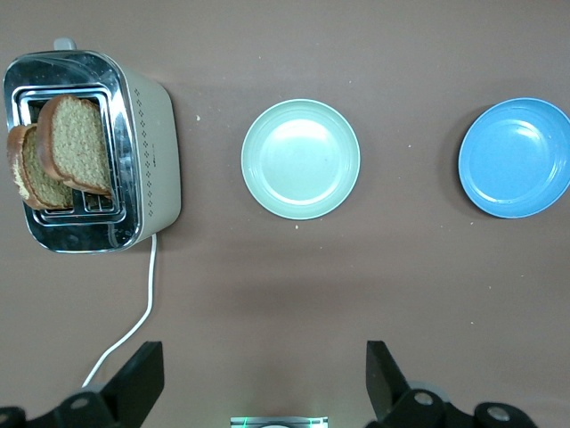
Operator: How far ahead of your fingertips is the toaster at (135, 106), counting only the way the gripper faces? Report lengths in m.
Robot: 0.287 metres
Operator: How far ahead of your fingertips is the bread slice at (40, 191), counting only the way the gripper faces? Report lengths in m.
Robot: 0.249 metres
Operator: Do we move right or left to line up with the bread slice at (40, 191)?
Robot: left
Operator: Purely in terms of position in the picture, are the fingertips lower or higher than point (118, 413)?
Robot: higher
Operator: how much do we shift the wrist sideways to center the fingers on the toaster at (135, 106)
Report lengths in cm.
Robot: left: 18.3 centimetres
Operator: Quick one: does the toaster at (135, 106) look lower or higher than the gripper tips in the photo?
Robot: higher
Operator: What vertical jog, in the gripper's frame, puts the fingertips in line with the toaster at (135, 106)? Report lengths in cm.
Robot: up: 17.9 centimetres
